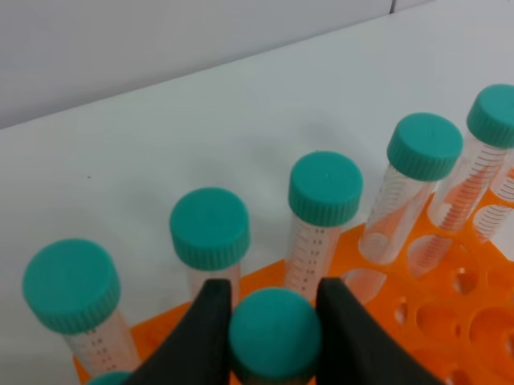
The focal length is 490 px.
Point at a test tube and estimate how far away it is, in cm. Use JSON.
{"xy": [275, 335], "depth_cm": 10.2}
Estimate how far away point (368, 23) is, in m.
0.434
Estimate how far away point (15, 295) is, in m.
0.246
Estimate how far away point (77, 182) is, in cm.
29.7
